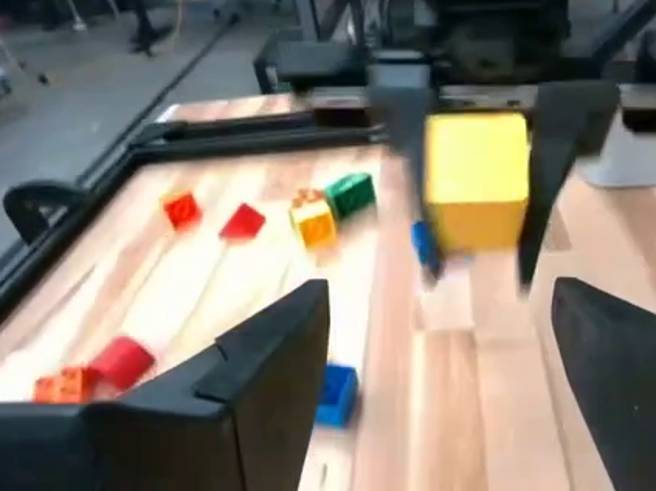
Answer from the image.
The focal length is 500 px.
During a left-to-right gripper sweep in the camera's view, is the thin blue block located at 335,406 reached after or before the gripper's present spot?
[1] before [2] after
1
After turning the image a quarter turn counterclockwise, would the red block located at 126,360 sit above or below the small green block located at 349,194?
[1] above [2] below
2
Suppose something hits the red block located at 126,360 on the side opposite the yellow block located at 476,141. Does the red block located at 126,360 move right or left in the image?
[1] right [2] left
1
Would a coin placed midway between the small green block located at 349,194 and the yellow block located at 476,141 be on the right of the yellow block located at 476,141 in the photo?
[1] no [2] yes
1
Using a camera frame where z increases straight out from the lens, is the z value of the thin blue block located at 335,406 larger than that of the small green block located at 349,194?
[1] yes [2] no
2
